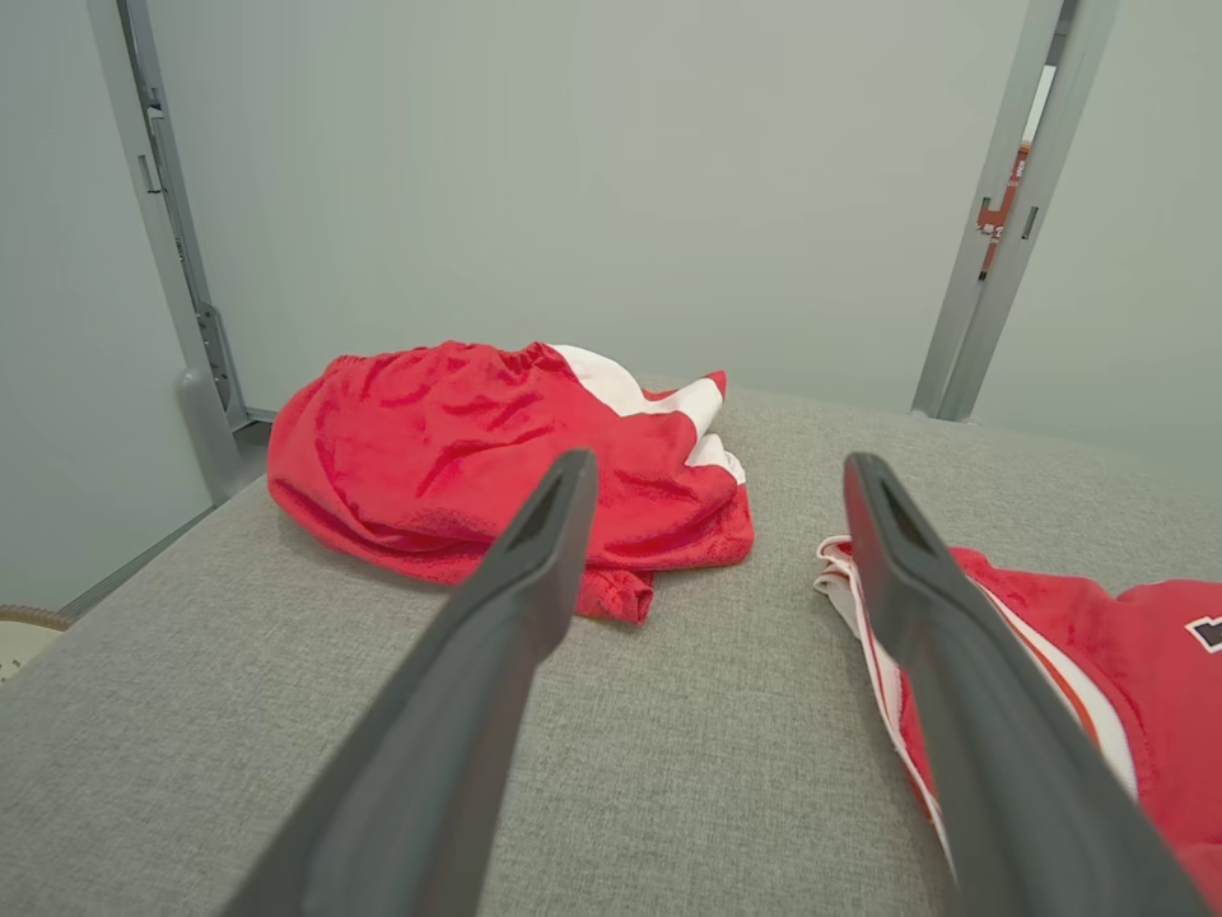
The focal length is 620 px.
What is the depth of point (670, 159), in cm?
68.5
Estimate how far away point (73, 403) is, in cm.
53.2
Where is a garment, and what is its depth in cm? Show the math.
Position in the image: (420, 437)
Opposite edges: (273, 428), (749, 510)
Size in pixels = sqrt((749 - 273)**2 + (510 - 428)**2) = 483 px
Real size ~ 25.4 cm
Depth = focal length * real size / size in pixels = 620 * 25.4 / 483 = 32.6 cm
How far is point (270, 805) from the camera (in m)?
0.19
